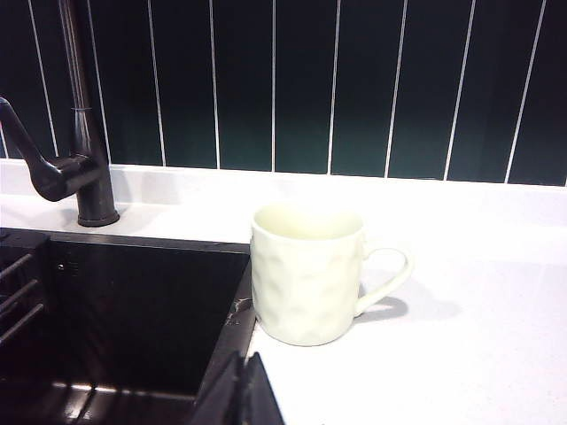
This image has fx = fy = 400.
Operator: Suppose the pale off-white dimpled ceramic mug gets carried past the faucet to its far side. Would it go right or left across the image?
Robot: left
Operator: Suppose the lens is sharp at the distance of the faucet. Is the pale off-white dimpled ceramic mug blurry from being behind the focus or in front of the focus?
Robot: in front of the focus
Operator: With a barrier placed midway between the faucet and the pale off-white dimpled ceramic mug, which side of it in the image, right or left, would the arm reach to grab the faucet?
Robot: left
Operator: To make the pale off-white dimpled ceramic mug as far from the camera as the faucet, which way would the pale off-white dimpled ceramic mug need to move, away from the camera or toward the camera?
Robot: away from the camera
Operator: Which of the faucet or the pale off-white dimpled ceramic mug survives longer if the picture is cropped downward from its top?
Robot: the pale off-white dimpled ceramic mug
